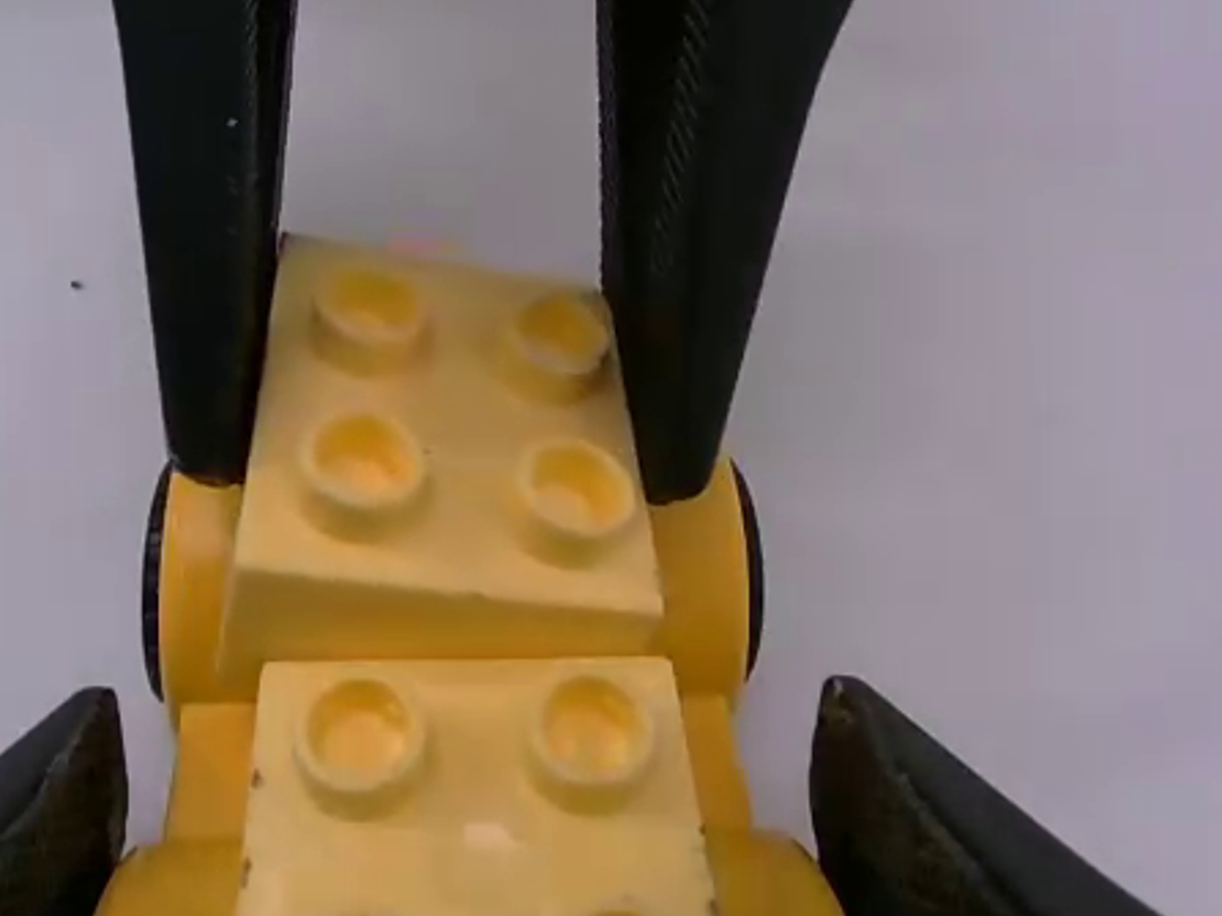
**Width of the pale yellow studded block @ (444, 504) please. Roughly is fine.**
Roughly 0.03 m

